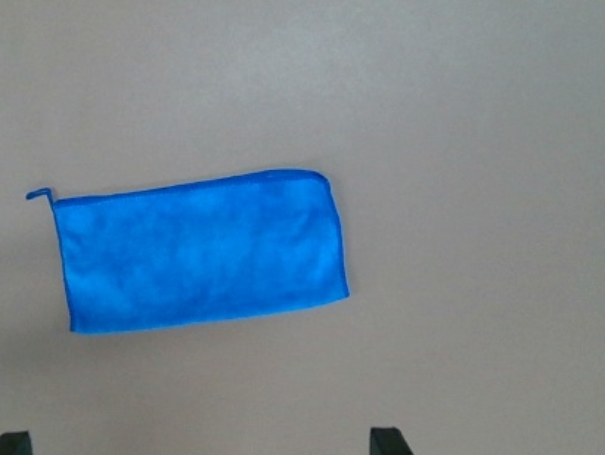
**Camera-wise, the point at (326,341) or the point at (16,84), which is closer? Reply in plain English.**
The point at (16,84).

